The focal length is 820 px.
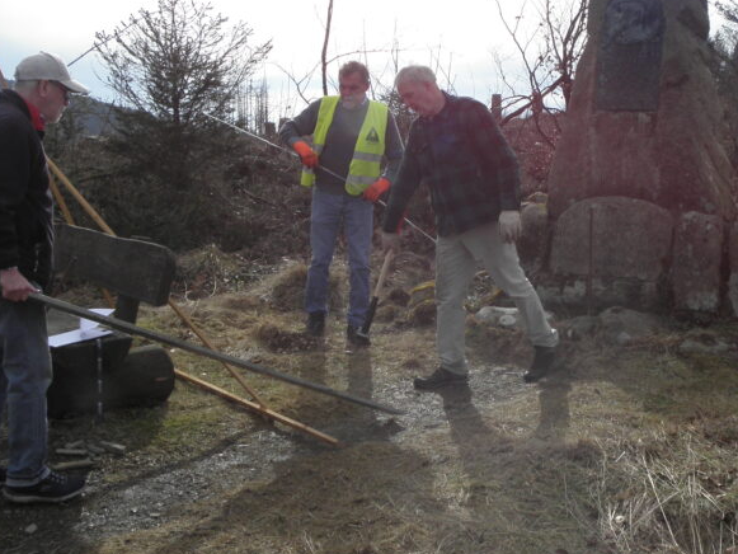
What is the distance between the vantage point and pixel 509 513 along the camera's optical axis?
128 inches

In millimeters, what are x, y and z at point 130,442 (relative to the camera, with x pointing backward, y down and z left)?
(-4352, 841, 1204)

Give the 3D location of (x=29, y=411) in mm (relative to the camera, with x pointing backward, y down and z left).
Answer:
(-3475, 535, 1353)

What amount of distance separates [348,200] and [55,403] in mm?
2436

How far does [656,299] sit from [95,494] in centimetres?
412

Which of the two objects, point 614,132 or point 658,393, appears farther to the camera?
point 614,132

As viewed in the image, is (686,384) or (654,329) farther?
(654,329)

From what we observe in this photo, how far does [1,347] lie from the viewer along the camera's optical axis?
140 inches

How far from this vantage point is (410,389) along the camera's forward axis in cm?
525

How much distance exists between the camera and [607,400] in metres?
4.59

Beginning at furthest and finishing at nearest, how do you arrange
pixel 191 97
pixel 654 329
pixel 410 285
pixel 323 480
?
pixel 191 97, pixel 410 285, pixel 654 329, pixel 323 480

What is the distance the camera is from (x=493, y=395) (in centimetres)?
498

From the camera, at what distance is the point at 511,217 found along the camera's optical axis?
4533 mm

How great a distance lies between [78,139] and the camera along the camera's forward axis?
1207 cm

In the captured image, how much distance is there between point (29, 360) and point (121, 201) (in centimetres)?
713

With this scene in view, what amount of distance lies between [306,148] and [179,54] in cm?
541

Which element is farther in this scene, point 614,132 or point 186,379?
point 614,132

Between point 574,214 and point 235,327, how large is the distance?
9.52ft

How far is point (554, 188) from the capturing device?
6613 millimetres

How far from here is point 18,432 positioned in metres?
3.50

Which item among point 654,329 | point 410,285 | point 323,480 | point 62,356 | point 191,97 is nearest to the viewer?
point 323,480

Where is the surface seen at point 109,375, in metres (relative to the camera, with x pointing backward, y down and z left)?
(-4.64, 0.53, 1.40)

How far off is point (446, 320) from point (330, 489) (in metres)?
1.65
